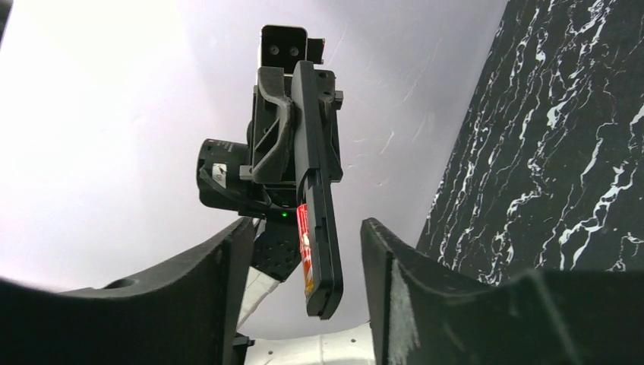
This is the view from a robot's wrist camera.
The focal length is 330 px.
farther from camera: the point at <69, 198> than the point at <151, 322>?
(1) Yes
(2) No

1

How far apart, point to point, are the point at <69, 198> and the point at <446, 226>?
(1) 253 millimetres
(2) 784 millimetres
(3) 446 millimetres

2

From where the camera stands, is the point at <70, 115> or the point at <615, 119> closer?
(1) the point at <70, 115>
(2) the point at <615, 119>

2

how far away is the point at <418, 309> from the camera in this shot
(1) 112 millimetres
(2) 65 millimetres
(3) 38 millimetres

2

What's the z-distance of the point at <446, 226> from the camera?
(1) 1434 millimetres
(2) 6589 millimetres
(3) 669 millimetres
(4) 3074 millimetres

3

At what distance from the camera does the point at <63, 188> appear?
(1) 1195 millimetres
(2) 679 millimetres

2

